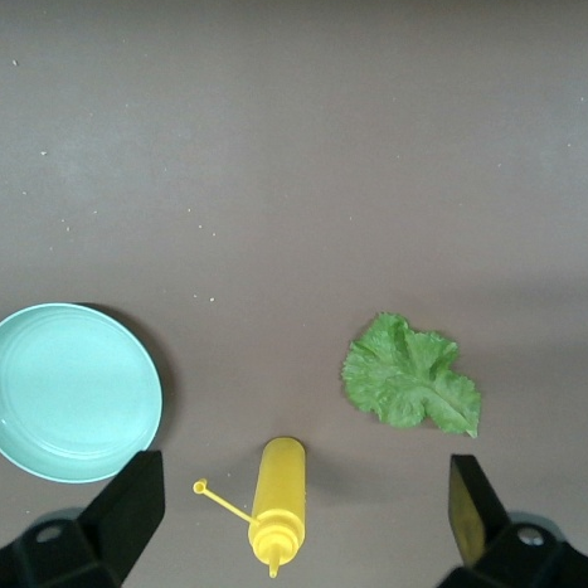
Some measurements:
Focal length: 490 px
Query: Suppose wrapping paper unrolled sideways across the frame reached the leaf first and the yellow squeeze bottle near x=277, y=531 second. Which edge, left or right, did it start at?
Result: Right.
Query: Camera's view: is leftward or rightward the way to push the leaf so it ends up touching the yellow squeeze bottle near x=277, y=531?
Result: Leftward.
